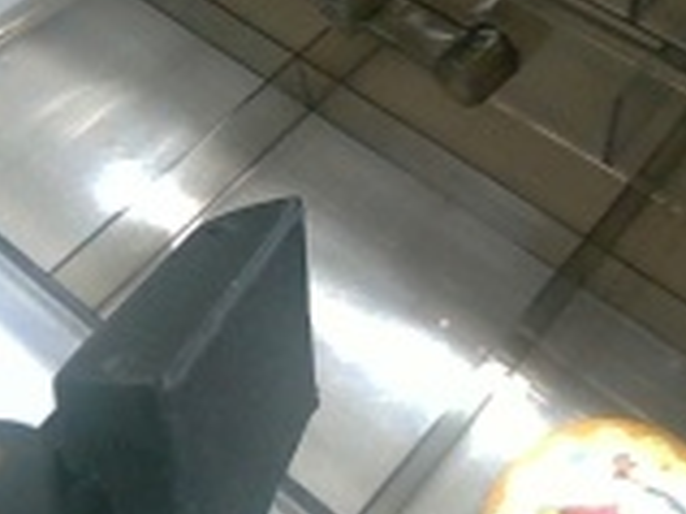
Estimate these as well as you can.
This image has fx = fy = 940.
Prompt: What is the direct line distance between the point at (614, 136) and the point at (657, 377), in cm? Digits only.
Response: 5.2

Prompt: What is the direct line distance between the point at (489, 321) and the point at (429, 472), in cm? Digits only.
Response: 3.1

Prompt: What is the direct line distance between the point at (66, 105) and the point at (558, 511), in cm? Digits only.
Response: 13.9

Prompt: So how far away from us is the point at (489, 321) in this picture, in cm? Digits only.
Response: 18.1

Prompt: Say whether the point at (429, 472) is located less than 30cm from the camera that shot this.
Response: yes

